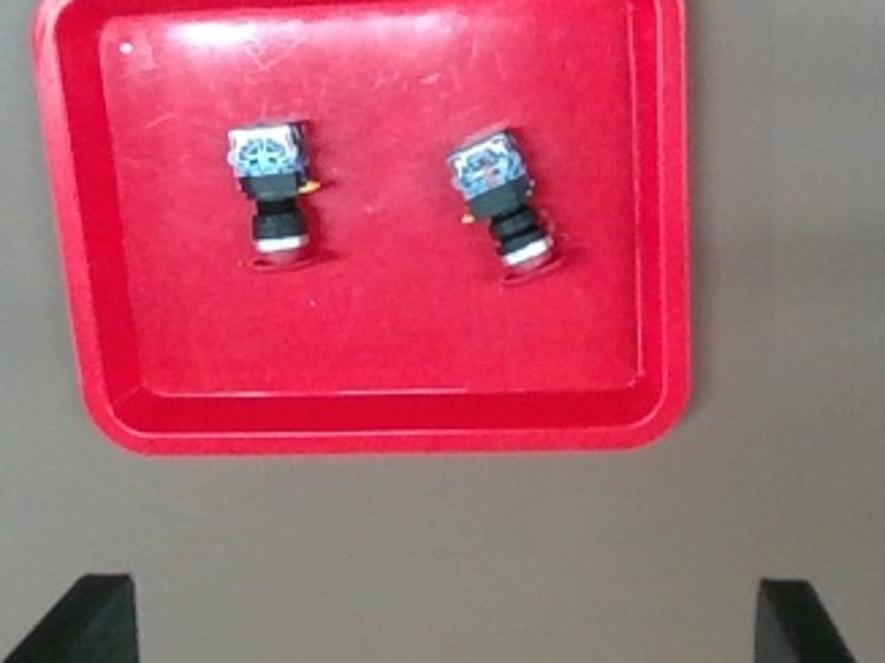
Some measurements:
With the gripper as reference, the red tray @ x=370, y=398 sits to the left.
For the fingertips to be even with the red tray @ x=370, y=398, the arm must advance 43.1cm.
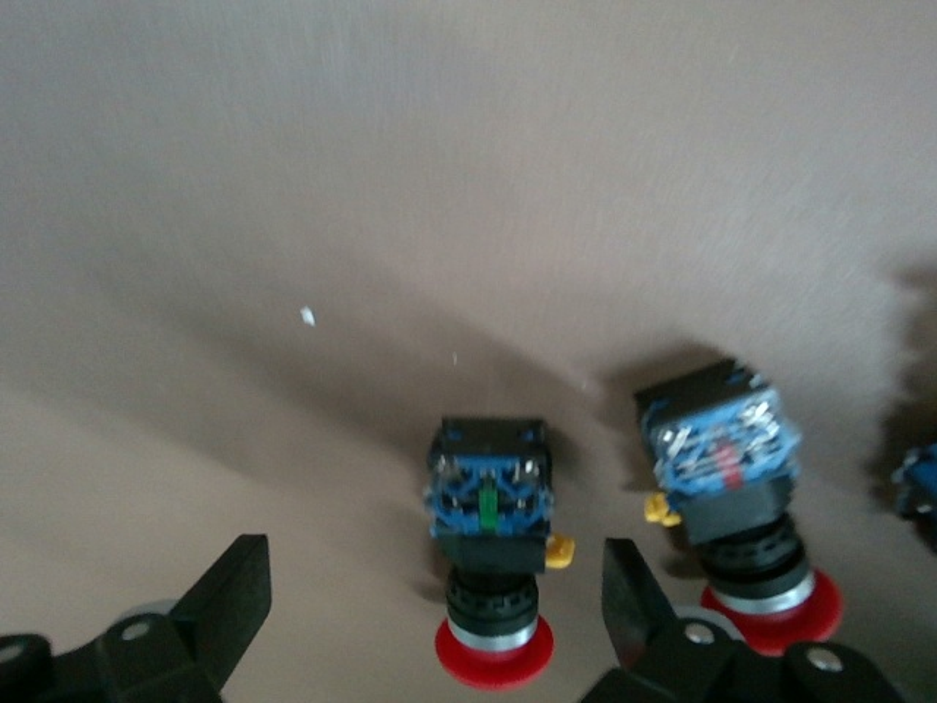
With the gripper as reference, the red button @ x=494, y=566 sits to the right.
